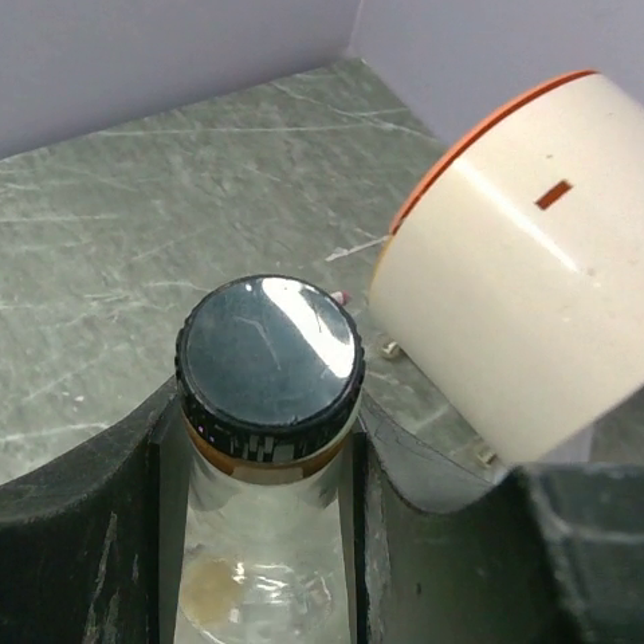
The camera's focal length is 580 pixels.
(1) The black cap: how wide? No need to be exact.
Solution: Around 3 centimeters, I'd say.
